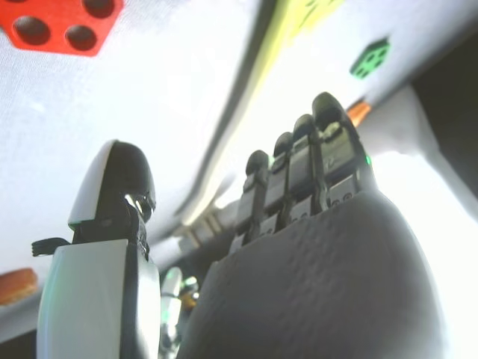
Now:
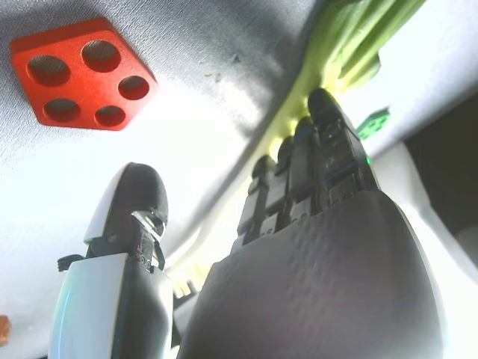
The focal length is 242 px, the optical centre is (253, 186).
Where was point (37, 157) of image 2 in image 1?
[21, 90]
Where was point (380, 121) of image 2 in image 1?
[379, 53]
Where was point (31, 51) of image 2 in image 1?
out of view
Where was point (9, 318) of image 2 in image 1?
[33, 269]
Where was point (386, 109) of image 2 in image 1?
[385, 39]
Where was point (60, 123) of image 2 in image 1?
[33, 45]
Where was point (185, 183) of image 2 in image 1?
[176, 126]
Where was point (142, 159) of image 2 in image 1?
[126, 95]
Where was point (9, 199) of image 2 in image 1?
[4, 138]
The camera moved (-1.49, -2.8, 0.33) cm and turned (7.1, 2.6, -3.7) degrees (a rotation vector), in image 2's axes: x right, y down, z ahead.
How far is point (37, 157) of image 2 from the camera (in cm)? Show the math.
In image 1: (21, 90)
Lens distortion: too large to triangulate
Depth ~ 12.0 cm
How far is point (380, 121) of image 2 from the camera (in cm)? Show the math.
In image 1: (379, 53)
Lens distortion: small
With the camera's turn undone = (379, 53) rotated by (-7.1, -2.6, 3.7) degrees = (366, 99)
Disparity in y = 99 - 121 = -22 px
Pixels from centre = 99 - 186 = -87 px
Depth = (focal length * move down - pixels from centre * move ahead) / disparity = (242 * (-2.8) - (-87) * 0.33) / (-22) = (-677.6 - (-28.71)) / (-22) = -648.89 / (-22) = 29.5 cm
